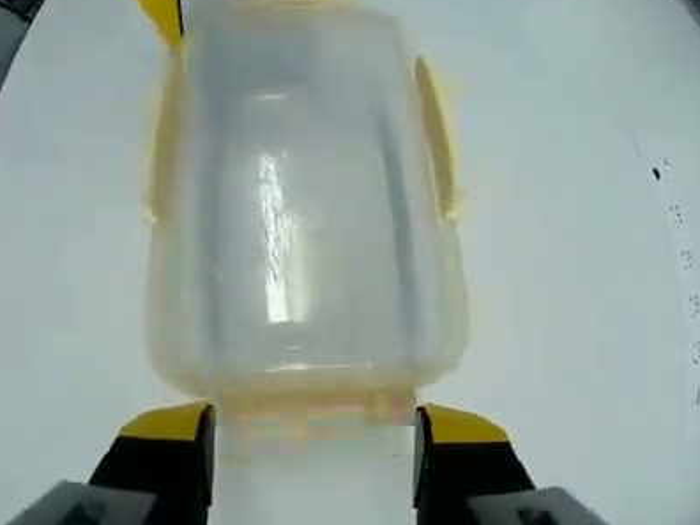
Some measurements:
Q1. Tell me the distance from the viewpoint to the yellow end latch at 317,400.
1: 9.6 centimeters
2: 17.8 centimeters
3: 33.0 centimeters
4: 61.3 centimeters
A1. 2

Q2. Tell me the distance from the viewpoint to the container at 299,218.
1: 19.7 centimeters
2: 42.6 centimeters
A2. 1

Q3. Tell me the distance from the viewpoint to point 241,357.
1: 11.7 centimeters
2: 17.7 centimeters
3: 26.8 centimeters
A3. 2

